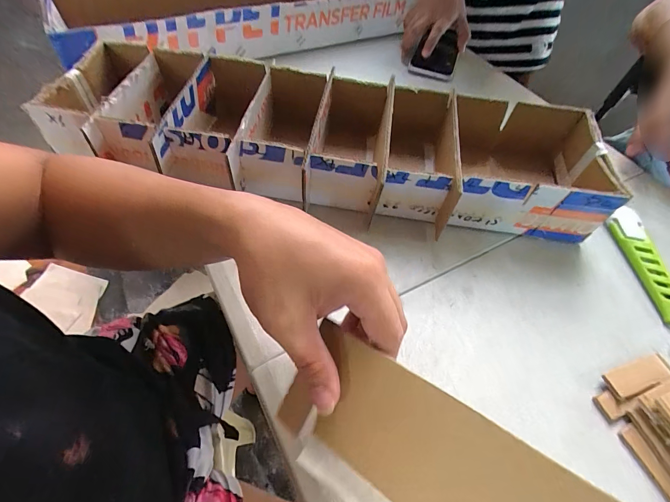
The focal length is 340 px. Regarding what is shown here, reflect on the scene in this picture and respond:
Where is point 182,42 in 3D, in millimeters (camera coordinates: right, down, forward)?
(-239, -328, 532)

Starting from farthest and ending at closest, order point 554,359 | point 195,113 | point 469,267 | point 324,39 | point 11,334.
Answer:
point 324,39
point 195,113
point 469,267
point 554,359
point 11,334

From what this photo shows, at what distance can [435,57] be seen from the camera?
686 mm

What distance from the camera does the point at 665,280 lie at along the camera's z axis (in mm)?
361

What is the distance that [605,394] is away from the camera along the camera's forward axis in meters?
0.30

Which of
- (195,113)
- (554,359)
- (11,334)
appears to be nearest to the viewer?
(11,334)

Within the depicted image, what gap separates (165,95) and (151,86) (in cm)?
4.1

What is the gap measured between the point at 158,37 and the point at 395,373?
0.57 m

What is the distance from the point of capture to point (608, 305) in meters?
0.35

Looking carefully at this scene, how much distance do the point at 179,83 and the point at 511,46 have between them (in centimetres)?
72.9

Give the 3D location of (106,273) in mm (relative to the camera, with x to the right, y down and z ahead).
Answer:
(-791, 79, 1173)

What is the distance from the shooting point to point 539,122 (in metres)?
0.44

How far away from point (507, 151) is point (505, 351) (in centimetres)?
28.6

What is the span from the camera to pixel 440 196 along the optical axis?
0.36 m

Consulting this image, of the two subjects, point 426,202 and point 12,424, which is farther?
point 426,202

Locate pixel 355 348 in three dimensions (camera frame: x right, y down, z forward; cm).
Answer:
(1.3, 5.8, 20.3)

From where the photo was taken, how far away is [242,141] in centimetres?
33.7

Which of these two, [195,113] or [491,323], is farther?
[195,113]

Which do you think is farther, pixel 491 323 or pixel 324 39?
pixel 324 39

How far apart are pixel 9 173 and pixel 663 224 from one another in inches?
25.53

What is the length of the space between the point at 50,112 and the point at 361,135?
0.36m

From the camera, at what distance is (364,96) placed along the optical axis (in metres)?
0.44

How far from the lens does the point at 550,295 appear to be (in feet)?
1.16
